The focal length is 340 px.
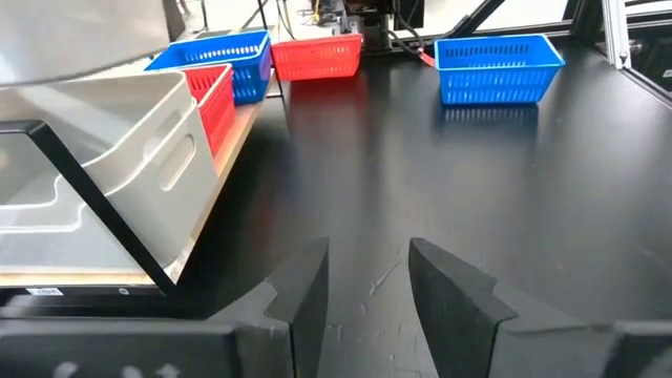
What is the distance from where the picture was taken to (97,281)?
0.865 ft

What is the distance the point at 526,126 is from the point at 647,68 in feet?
1.292

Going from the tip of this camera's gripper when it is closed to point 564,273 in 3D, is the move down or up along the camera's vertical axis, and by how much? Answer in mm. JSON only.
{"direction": "down", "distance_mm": 46}

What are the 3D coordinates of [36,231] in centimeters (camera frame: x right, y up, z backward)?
(-21.1, -2.8, -23.4)

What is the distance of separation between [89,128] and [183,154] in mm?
128

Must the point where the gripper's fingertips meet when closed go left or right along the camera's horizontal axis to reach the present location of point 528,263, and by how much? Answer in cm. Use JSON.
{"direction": "right", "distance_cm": 14.6}

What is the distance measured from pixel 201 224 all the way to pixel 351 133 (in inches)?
9.03

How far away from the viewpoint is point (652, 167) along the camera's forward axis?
13.43 inches

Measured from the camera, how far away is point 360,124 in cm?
47.0

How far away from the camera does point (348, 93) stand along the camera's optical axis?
1.780ft

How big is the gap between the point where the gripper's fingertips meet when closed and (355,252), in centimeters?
20.2

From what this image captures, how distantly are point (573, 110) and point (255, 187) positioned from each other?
1.354ft

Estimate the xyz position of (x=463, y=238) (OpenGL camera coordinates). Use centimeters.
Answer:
(11.2, -4.2, -30.4)

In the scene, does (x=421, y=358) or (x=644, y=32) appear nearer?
(x=421, y=358)

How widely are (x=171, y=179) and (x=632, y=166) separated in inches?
17.32

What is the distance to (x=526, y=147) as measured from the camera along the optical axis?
1.276ft

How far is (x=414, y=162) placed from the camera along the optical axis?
39.4 centimetres

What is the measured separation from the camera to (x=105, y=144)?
333 mm

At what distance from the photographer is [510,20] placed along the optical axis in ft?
2.162

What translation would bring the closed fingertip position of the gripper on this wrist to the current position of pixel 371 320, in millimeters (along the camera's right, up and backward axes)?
(14, -79, -149)

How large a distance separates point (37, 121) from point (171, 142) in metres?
0.093

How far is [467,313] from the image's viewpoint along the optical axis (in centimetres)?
6.7

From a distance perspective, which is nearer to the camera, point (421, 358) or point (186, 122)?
point (421, 358)

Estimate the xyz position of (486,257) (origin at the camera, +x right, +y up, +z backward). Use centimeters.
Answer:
(12.5, -5.6, -28.6)

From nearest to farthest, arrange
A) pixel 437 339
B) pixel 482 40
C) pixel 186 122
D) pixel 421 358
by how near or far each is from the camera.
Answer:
pixel 437 339
pixel 421 358
pixel 186 122
pixel 482 40

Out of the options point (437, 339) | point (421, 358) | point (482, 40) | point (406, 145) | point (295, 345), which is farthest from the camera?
point (482, 40)

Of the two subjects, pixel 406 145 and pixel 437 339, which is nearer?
pixel 437 339
